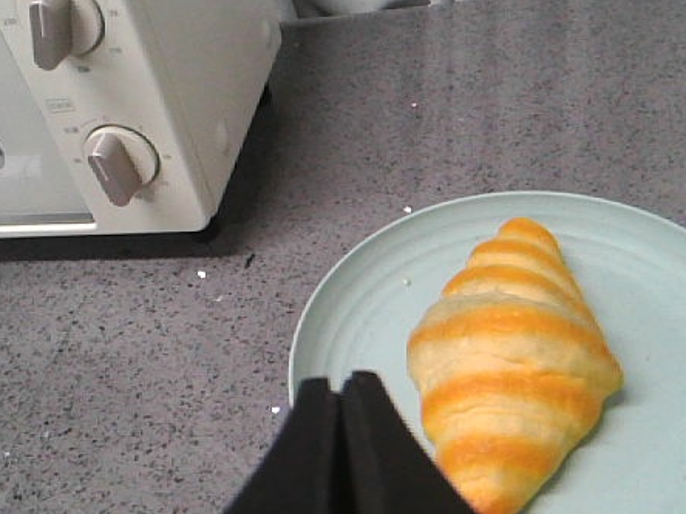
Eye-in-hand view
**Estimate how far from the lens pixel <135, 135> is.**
Its depth is about 36.4 centimeters.

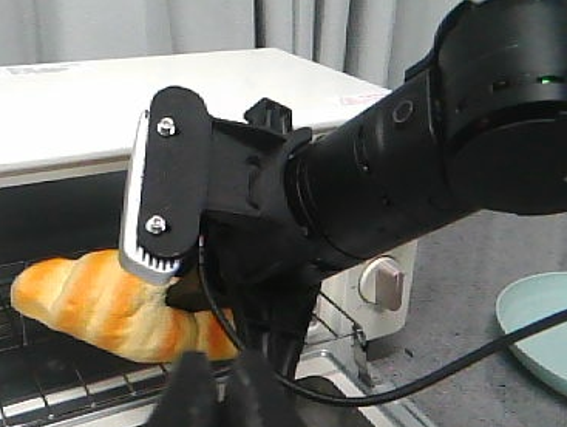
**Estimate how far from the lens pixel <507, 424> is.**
Its depth is about 54.3 centimeters.

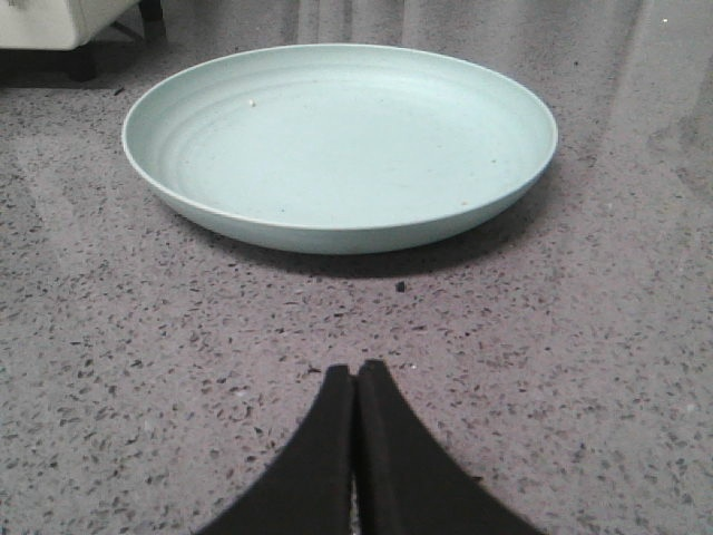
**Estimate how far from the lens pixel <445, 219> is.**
Its depth is about 19.4 centimeters.

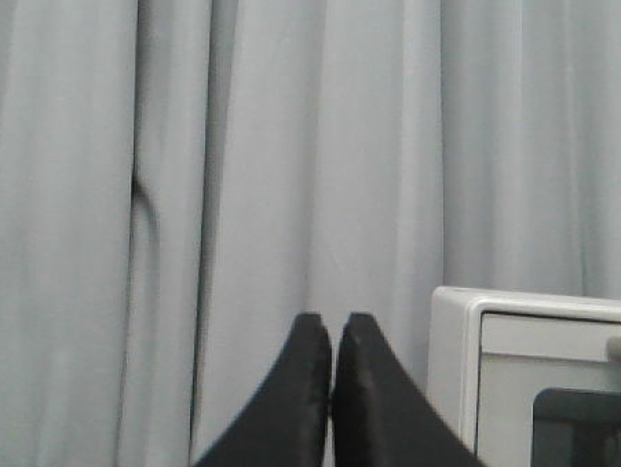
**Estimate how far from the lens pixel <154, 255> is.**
Its depth is about 72.6 centimeters.

